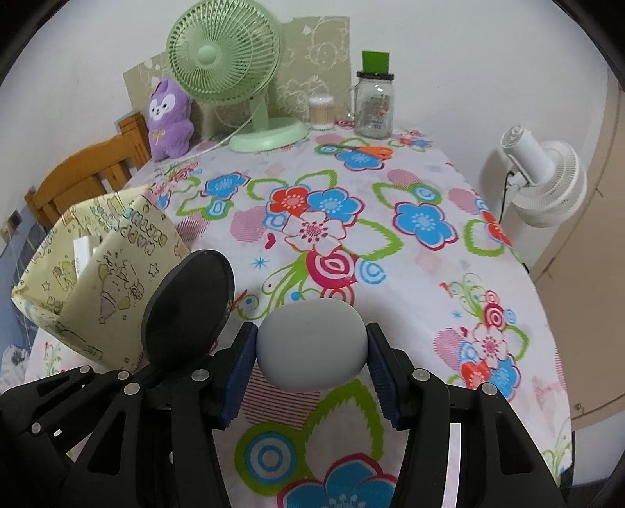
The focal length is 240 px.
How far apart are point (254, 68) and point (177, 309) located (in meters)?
0.363

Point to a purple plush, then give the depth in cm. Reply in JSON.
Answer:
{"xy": [169, 117], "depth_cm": 39.9}

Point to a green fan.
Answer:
(231, 66)

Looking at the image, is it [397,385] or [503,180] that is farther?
[503,180]

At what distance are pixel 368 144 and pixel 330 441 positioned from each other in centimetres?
45.3

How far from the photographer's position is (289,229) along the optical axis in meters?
0.262

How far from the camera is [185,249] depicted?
240 millimetres

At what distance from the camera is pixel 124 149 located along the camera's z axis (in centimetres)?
48.3

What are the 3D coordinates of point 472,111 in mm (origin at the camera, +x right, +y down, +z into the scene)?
(443, -427, 440)

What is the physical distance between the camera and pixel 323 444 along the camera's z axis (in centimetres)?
13.0

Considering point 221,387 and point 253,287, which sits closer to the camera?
point 221,387

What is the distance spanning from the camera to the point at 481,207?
0.900ft

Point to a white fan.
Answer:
[547,176]

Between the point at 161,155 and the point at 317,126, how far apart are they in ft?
1.264

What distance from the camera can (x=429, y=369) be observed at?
6.11 inches

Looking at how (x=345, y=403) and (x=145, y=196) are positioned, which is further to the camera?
(x=145, y=196)

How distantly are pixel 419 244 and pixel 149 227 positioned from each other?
0.267 meters

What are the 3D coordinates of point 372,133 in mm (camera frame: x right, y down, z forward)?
(121, -264, 410)

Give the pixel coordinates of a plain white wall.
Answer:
(449, 47)

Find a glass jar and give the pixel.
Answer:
[374,105]

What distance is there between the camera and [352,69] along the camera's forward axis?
1.348ft

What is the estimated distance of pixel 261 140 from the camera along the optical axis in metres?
0.408

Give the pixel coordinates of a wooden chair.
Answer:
[90, 167]
